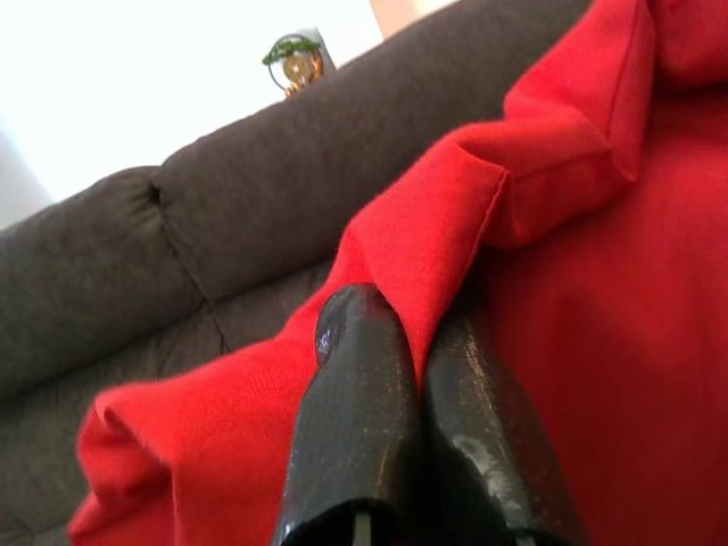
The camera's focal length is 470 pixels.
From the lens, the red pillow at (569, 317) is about 9.4 centimeters away.
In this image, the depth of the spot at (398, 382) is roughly 6.0 centimeters.
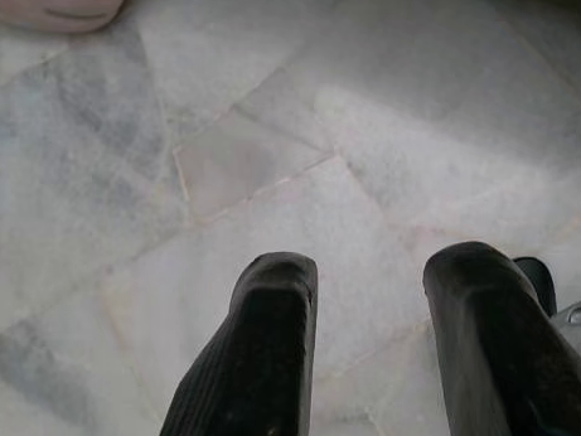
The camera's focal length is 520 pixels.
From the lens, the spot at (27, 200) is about 74.4 centimeters away.
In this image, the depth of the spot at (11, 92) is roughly 76.5 centimeters.
